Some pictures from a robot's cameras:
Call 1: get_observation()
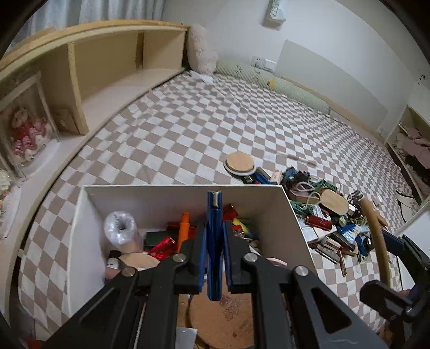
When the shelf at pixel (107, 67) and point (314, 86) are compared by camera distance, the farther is point (314, 86).
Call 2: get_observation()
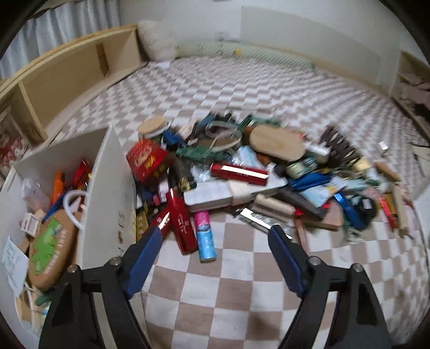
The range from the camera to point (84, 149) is 6.8 inches.
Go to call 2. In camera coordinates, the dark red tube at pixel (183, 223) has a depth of 7.7 inches.
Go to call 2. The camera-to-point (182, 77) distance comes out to 22.3 inches.
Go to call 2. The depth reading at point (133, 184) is 8.9 inches.
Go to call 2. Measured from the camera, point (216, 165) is 9.0 inches away.
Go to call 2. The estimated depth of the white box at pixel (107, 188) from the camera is 5.5 inches.
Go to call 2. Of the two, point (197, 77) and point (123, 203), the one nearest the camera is point (123, 203).
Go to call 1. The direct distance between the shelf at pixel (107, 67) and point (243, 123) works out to 26.3 inches.
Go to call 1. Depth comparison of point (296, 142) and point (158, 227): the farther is point (296, 142).
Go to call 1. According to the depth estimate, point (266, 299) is 2.0 inches from the camera.
